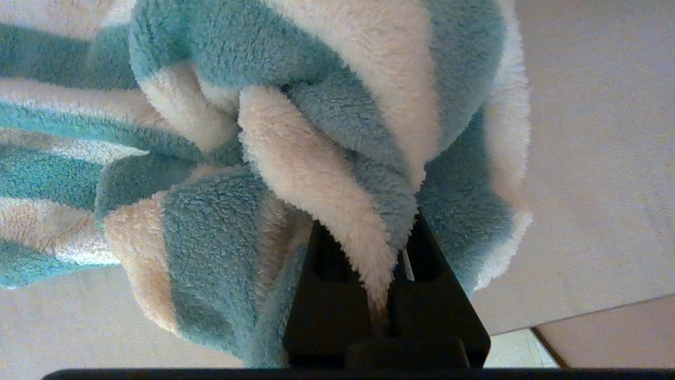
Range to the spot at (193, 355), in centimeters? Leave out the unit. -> 19.4
